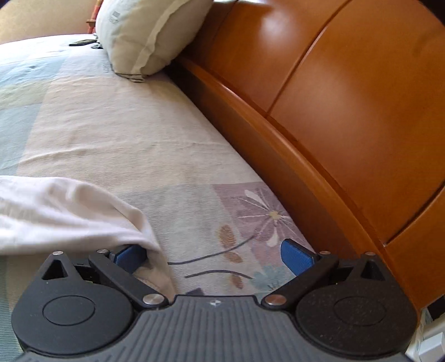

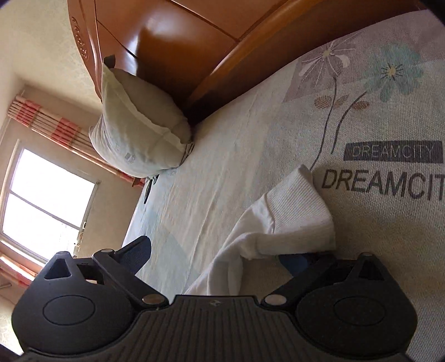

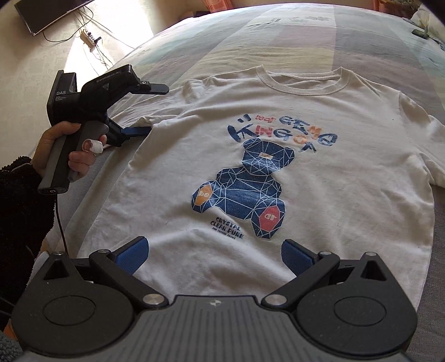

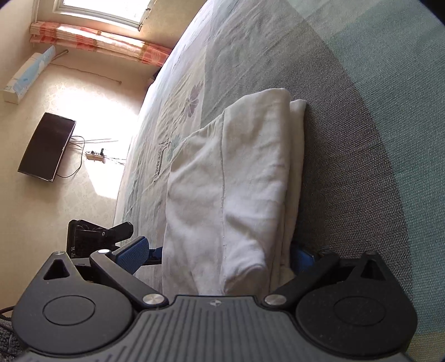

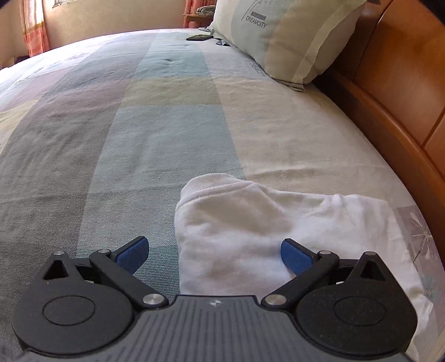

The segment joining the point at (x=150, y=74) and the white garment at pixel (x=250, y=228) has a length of 40.4 cm.
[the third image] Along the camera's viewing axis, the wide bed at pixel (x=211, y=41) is 56.3 cm out.
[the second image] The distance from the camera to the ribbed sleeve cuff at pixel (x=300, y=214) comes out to 11.0 cm.
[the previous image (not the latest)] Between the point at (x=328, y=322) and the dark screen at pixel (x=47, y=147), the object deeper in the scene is the dark screen at pixel (x=47, y=147).
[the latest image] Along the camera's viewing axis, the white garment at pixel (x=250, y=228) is 15.1 cm out.
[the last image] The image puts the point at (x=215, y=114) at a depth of 30.1 cm.
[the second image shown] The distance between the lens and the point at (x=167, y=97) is 53.3 cm.
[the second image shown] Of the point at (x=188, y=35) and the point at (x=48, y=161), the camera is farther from the point at (x=48, y=161).
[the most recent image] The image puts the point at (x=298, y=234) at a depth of 15.4 cm.
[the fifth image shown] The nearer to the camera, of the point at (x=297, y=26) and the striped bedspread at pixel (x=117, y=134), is the striped bedspread at pixel (x=117, y=134).
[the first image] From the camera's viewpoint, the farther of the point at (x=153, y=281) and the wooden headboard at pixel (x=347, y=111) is the wooden headboard at pixel (x=347, y=111).
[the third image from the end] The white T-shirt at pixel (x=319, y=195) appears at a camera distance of 18.6 cm.
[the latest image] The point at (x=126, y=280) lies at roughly 6.7 cm from the camera.
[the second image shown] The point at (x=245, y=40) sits 24.1 cm from the camera.
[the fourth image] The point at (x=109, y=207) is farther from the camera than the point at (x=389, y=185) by 174.5 cm.
